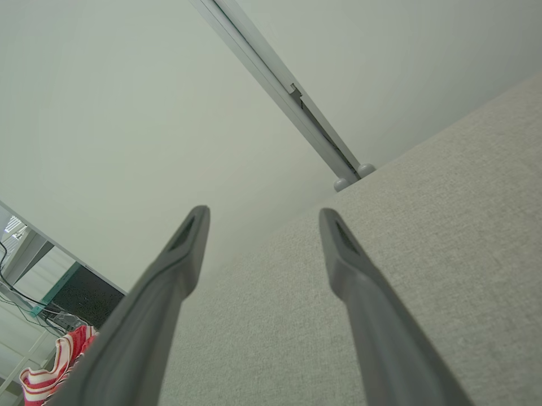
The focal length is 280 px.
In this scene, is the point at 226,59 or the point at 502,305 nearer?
the point at 502,305

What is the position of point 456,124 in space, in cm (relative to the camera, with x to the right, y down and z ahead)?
(24.1, -10.2, 35.4)

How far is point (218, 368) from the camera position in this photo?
304 mm

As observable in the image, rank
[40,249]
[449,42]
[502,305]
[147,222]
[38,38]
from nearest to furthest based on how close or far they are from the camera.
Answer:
[502,305] → [449,42] → [38,38] → [147,222] → [40,249]

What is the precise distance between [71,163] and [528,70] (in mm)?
1150

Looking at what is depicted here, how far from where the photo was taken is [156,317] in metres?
0.065

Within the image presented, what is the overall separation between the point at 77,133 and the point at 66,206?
0.999ft

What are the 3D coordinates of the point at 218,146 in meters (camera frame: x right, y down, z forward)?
(-0.137, -0.147, 0.708)

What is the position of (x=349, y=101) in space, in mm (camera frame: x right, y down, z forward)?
(171, -224, 603)

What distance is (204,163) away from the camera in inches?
29.24

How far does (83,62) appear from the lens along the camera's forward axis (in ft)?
2.107

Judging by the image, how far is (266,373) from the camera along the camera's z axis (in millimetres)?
254

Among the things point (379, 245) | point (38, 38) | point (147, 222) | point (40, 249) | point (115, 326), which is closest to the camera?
point (115, 326)

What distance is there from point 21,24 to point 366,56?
0.803 m

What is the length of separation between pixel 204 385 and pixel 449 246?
0.285 meters

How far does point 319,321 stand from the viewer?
255mm

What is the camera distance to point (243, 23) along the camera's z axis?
0.552m

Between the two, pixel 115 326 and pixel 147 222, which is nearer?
pixel 115 326

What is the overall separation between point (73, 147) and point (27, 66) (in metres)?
0.224

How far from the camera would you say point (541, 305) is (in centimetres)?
15.4

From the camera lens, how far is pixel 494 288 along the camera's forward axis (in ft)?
0.580

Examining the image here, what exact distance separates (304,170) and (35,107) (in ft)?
2.475

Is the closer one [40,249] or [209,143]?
[209,143]
